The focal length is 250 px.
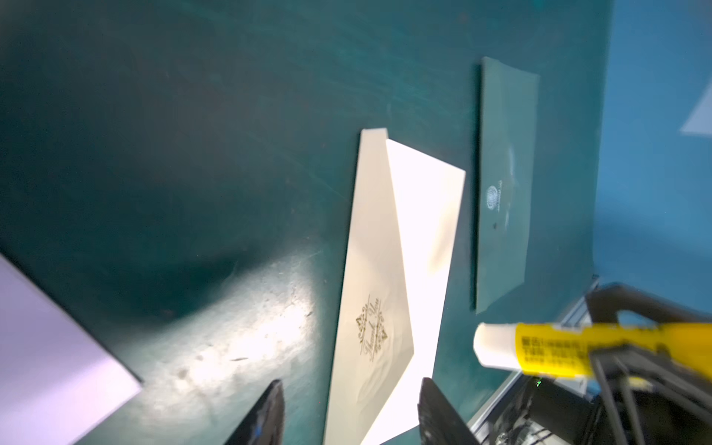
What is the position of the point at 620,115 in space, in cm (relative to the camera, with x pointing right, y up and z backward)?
(41.0, 17.4, -37.9)

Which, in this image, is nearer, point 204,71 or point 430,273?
point 204,71

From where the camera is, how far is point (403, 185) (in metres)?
0.181

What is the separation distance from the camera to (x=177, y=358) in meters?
0.119

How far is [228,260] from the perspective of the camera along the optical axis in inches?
4.92

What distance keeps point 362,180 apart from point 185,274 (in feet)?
0.346

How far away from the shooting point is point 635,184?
1.301 feet

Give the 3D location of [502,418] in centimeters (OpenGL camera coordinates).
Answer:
(19.9, -22.4, -32.8)

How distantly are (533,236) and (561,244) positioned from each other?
9.8cm

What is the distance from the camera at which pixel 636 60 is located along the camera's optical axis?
354 millimetres

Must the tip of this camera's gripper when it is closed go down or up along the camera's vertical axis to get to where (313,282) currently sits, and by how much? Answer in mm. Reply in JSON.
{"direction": "up", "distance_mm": 24}

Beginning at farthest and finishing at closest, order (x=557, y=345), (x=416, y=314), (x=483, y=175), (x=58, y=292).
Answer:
(x=483, y=175) → (x=416, y=314) → (x=557, y=345) → (x=58, y=292)

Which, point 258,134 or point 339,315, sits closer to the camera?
point 258,134

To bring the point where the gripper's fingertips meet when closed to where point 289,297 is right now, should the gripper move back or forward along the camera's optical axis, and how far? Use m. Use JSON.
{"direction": "forward", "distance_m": 0.050}

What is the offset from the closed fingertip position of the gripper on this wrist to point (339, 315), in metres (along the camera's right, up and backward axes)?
(-0.009, 0.001, -0.072)

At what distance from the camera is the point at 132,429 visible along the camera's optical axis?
11.3cm

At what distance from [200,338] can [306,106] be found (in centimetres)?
12.4

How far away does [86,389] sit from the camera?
0.102m

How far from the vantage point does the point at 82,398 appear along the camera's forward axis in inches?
4.00

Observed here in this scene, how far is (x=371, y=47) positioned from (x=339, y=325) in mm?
165

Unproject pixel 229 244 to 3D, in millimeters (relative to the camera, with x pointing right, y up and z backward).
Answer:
(-61, -4, -124)

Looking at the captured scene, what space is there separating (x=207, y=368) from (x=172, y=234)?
2.59 inches

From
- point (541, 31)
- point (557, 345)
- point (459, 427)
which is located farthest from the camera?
point (541, 31)

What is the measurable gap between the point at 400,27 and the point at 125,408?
24.3cm

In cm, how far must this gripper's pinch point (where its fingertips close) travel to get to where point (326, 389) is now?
8.9

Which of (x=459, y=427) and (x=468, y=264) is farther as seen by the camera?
(x=468, y=264)

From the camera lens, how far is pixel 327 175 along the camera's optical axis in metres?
0.147
